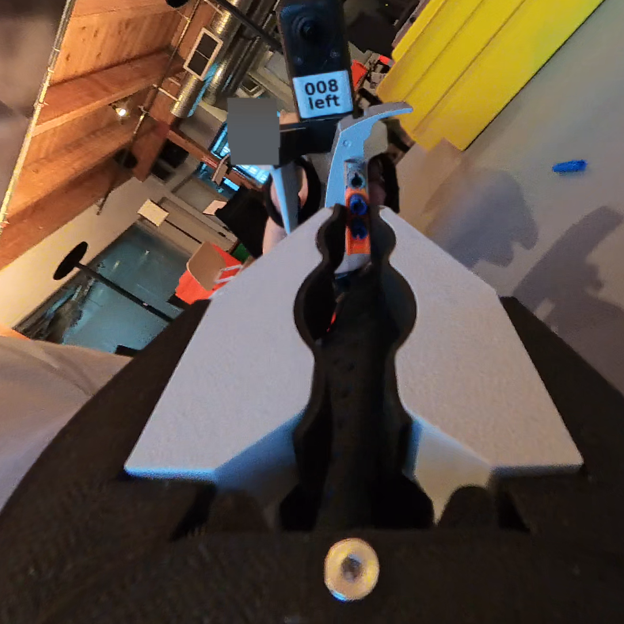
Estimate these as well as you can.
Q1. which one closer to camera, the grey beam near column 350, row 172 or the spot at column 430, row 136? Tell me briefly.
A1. The grey beam near column 350, row 172 is the nearer one.

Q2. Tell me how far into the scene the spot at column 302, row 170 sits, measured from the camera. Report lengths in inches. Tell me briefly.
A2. About 11.0 in.

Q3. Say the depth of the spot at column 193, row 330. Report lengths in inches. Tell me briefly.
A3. Estimated at 3.6 in.

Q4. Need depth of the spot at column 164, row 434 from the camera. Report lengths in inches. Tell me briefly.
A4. 2.9 in from the camera.

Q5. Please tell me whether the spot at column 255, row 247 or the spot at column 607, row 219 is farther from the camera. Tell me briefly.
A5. The spot at column 255, row 247.

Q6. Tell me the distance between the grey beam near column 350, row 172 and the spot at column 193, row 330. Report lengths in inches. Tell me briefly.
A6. ~3.3 in

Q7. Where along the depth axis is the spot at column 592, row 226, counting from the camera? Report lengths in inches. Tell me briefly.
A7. That's 7.6 in.

